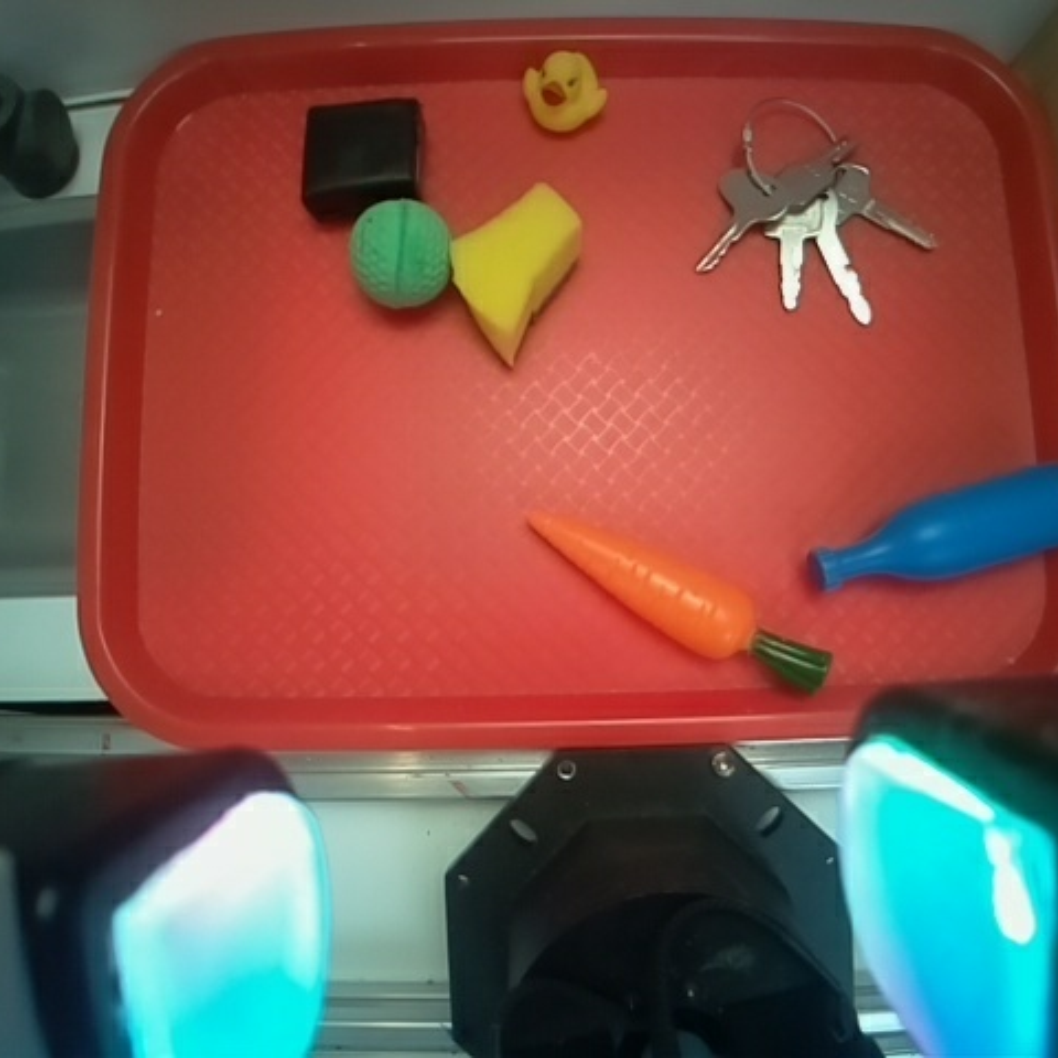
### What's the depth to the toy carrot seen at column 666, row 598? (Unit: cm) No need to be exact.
Looks like 30 centimeters.

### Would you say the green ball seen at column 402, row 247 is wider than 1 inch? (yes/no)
Yes

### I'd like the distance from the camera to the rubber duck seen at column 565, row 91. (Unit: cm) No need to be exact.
Close to 32 centimeters.

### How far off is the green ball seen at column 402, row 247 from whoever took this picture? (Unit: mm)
296 millimeters from the camera.

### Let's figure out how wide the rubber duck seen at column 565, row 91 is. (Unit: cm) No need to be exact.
Best guess: 3 centimeters.

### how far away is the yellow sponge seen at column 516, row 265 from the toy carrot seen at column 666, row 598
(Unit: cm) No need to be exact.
15 centimeters or so.

